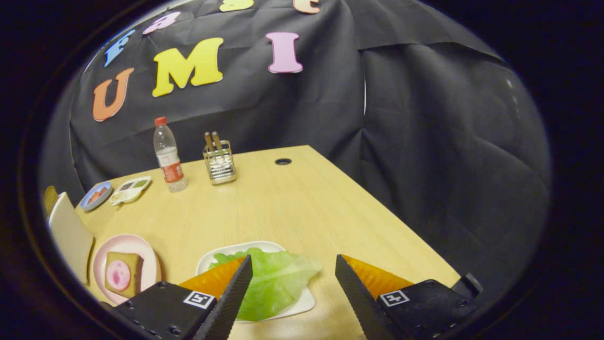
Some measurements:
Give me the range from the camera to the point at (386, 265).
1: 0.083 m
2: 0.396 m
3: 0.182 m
3
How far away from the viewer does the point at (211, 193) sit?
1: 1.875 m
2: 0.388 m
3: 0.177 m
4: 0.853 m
2
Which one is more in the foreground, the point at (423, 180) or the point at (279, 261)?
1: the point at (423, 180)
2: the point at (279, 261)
2
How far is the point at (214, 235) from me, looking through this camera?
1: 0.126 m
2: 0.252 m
2
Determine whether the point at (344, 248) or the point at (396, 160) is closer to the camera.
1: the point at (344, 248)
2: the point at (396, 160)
1
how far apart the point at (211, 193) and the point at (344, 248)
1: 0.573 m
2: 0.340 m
2
